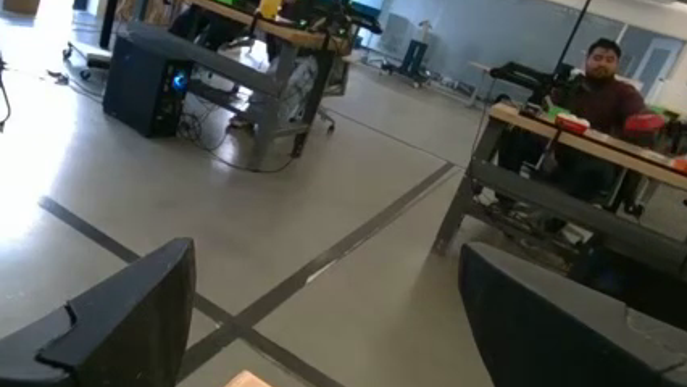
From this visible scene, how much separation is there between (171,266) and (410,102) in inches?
168.59

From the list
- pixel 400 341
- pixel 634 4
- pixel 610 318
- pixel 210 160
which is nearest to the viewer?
pixel 610 318

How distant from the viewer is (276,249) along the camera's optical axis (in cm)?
183.0

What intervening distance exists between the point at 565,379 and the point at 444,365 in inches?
61.22

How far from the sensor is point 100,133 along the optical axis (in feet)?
7.12

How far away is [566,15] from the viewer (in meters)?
3.93

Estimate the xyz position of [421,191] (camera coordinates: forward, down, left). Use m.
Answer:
(2.779, -0.015, -0.395)

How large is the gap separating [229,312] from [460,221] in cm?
122.6

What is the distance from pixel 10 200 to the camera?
4.956ft

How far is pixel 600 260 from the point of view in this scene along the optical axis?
2.21 m

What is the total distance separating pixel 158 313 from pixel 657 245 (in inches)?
92.76

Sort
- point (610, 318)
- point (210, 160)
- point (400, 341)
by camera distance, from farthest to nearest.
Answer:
point (210, 160) > point (400, 341) > point (610, 318)

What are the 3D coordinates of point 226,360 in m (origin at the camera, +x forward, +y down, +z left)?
(1.292, 0.416, 0.293)

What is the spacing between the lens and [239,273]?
1.63m

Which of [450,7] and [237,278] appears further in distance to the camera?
[450,7]

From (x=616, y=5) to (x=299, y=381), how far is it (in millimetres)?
3806

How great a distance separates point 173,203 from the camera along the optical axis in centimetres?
184.9

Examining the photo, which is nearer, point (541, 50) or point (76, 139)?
point (76, 139)

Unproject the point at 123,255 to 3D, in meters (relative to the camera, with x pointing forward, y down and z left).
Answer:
(1.443, 0.179, 0.632)

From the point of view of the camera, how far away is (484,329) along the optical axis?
0.10 metres

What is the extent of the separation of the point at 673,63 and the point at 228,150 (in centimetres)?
323.3

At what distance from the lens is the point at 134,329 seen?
0.235 ft

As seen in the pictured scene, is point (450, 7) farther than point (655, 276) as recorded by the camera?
Yes
